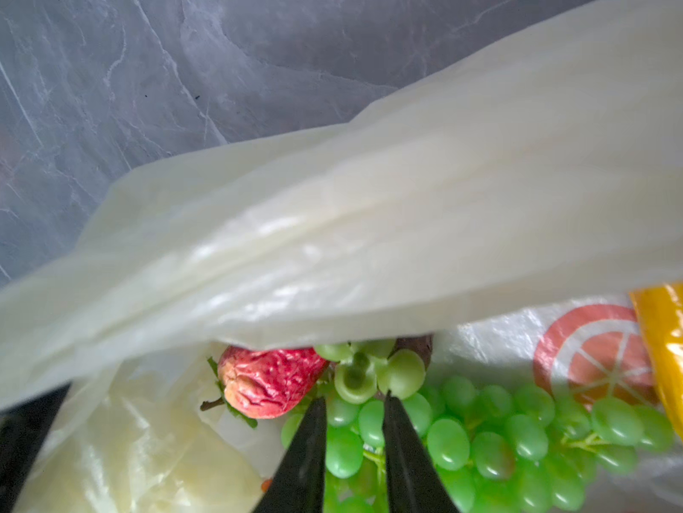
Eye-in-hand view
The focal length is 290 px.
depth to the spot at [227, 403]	16.0 centimetres
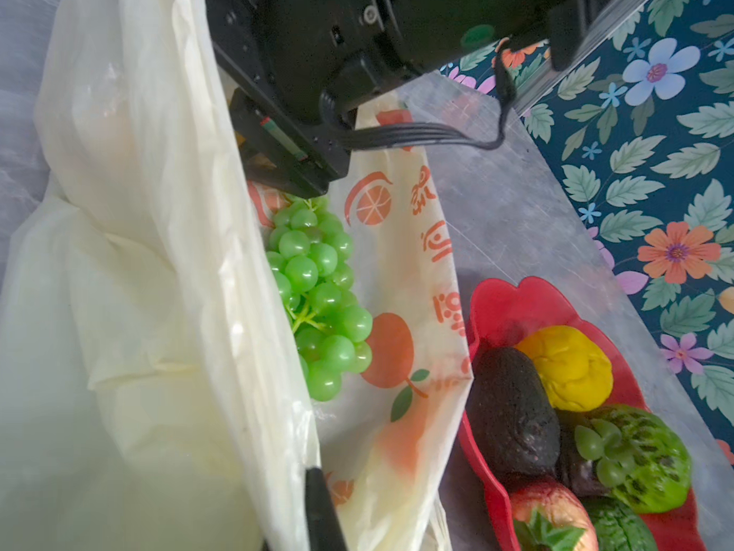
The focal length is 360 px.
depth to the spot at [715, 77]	61.2 centimetres
